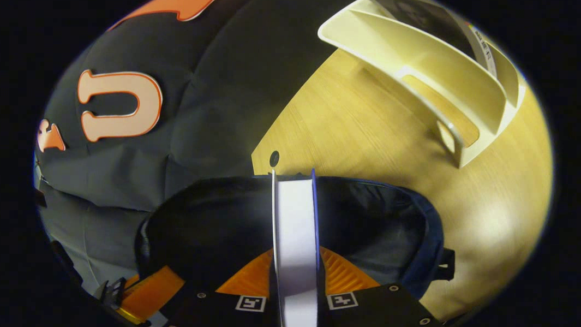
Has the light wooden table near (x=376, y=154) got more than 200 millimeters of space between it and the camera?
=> yes
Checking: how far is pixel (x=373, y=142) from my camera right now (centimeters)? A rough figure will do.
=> about 31 centimeters
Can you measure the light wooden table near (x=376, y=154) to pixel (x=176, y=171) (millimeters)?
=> about 708 millimeters
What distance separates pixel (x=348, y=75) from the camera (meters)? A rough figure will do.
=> about 0.37 meters
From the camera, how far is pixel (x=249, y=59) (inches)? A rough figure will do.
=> about 14 inches
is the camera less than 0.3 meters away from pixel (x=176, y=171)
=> no
